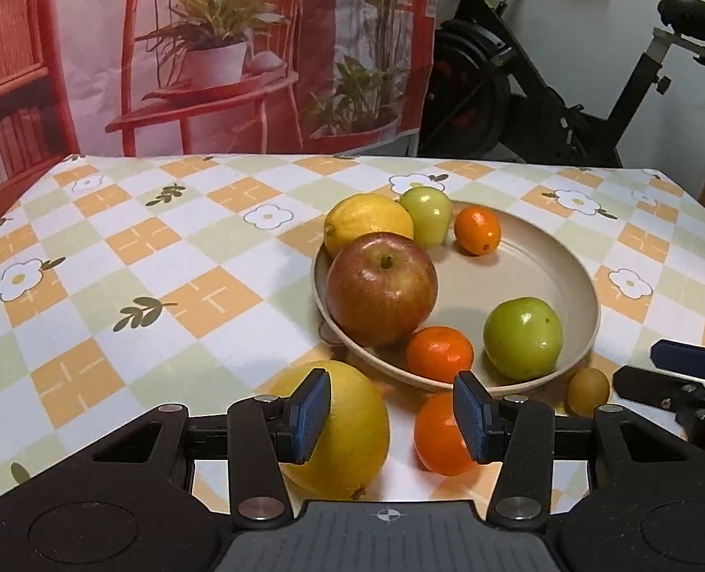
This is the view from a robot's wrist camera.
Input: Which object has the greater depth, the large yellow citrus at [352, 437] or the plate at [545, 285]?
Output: The more distant is the plate.
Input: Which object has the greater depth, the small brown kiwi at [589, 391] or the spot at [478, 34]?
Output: The more distant is the spot at [478, 34].
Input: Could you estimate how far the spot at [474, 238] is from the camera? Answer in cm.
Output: Looks like 32.3cm.
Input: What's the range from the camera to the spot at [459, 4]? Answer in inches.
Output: The spot at [459, 4] sits about 45.1in away.
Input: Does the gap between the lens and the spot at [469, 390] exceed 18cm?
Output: no
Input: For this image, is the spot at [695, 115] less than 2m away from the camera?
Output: yes
